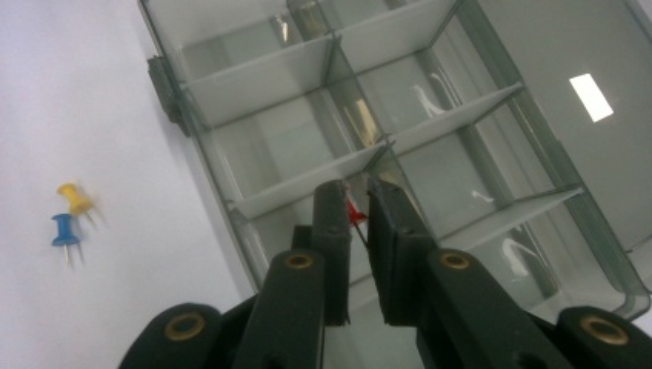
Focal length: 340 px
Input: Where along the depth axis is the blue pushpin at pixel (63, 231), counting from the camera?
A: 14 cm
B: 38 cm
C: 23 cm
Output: A
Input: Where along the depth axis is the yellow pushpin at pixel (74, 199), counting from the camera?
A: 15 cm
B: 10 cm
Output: A
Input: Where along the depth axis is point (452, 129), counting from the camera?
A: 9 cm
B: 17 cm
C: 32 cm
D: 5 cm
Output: B
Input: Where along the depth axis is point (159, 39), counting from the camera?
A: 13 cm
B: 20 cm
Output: A
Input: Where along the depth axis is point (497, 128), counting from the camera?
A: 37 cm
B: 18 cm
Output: B
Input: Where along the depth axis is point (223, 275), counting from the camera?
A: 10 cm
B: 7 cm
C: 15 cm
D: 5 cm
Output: C
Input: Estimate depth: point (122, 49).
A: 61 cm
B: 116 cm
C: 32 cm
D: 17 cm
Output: D
